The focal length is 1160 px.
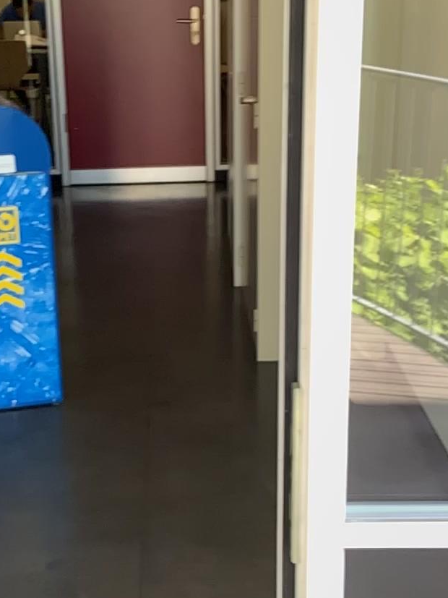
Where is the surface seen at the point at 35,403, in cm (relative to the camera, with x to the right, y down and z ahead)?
(-67, 37, 409)

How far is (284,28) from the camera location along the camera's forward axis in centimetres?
122

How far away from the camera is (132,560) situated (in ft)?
10.2

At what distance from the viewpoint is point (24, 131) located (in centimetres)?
390

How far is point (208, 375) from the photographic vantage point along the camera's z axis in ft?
14.3

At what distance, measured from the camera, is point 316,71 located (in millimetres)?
1169

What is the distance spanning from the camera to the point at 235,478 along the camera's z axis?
139 inches

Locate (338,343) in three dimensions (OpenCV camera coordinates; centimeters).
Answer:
(12, 5, 125)

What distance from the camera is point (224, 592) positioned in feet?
9.69

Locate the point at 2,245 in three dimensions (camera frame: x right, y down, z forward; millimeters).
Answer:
(-753, -182, 3912)

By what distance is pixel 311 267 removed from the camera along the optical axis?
121 cm

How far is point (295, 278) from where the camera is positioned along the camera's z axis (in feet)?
4.01
